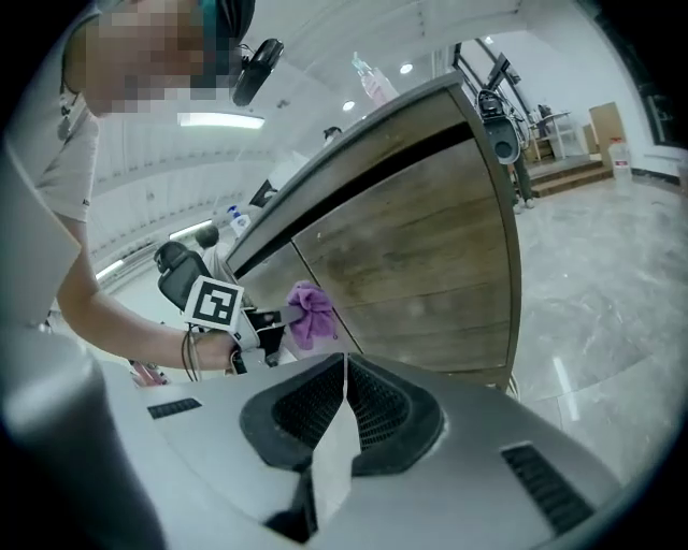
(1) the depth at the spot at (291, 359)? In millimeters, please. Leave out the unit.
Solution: 1119
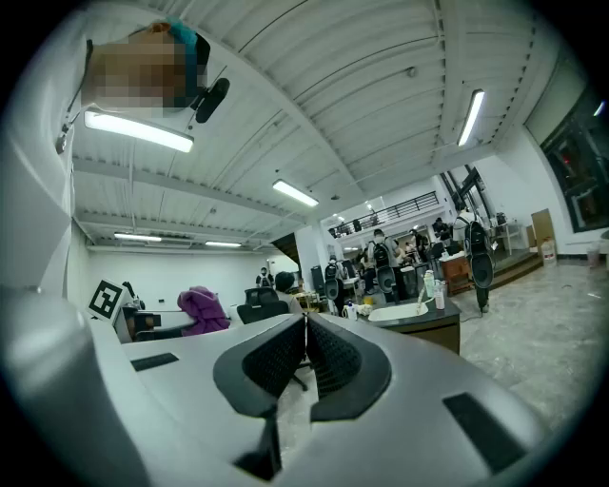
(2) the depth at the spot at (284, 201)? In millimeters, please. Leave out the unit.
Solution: 3193
